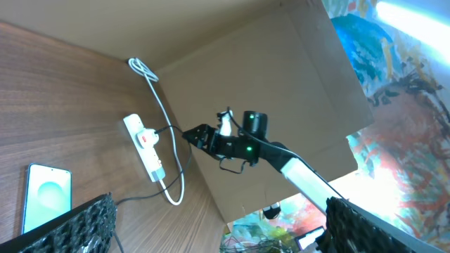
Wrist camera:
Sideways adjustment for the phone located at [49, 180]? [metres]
0.278 m left

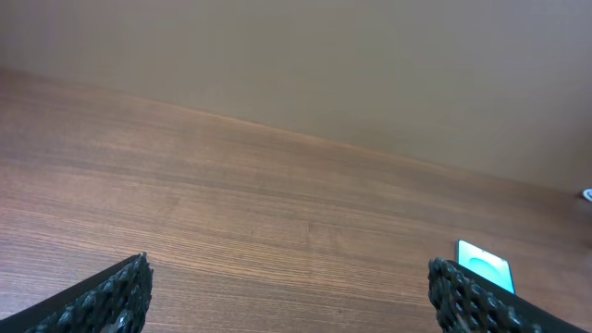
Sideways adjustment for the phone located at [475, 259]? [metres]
0.240 m right

